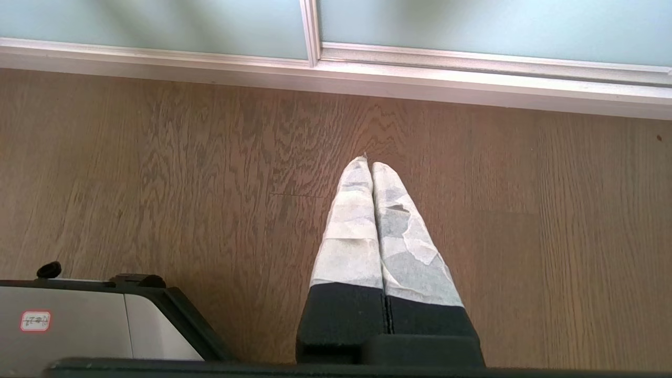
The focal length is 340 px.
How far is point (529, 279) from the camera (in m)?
0.64
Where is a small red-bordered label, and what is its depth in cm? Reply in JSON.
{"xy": [35, 318], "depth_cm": 37.8}
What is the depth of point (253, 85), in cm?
71.5
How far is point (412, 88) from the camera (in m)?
0.68
